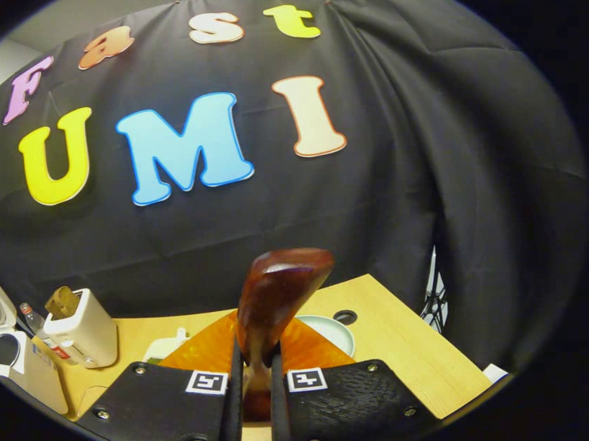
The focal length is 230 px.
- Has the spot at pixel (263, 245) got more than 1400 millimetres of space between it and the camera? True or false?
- False.
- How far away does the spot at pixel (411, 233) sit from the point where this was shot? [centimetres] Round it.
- Seen from the camera, the spot at pixel (411, 233) lies at a depth of 66 centimetres.
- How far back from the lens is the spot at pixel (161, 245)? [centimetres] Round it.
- The z-distance from the camera to the spot at pixel (161, 245) is 52 centimetres.
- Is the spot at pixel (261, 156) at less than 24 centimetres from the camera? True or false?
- False.
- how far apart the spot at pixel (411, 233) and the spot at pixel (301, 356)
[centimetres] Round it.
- Measured in 3D, the distance from the spot at pixel (411, 233) to the spot at pixel (301, 356) is 68 centimetres.
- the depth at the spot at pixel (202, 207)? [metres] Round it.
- The depth of the spot at pixel (202, 207) is 0.54 metres.
